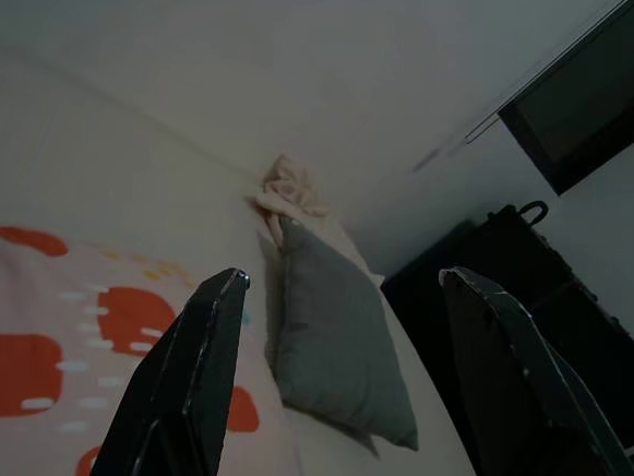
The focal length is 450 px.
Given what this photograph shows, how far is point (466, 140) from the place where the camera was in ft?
4.422

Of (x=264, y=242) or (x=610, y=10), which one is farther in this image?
(x=610, y=10)

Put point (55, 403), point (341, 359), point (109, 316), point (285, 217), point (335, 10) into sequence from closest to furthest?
point (55, 403) → point (109, 316) → point (341, 359) → point (335, 10) → point (285, 217)

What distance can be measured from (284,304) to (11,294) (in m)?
0.578

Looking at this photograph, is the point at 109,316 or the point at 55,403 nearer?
the point at 55,403

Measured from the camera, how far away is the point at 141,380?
75 mm

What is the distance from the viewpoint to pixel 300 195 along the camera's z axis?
1.205 metres

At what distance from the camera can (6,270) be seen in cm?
31.5

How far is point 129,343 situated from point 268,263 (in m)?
0.589

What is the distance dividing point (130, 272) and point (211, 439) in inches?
13.68

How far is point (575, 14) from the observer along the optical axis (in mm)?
1133

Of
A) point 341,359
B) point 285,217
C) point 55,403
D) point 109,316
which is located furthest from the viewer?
point 285,217

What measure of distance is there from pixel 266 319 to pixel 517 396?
28.68 inches

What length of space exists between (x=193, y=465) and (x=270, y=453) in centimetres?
34.2

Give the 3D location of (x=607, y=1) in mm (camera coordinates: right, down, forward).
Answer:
(735, -599, 1136)

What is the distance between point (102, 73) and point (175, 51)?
14.5 cm

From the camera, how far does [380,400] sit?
716 millimetres

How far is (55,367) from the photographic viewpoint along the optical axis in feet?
0.941

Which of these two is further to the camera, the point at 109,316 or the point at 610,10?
the point at 610,10

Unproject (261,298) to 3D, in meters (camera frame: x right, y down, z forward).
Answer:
(-0.103, 0.111, 0.815)

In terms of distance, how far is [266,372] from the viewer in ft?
1.554

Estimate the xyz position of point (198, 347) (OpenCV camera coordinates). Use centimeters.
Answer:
(-2.1, 2.0, 8.0)

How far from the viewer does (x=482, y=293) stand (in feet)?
0.308
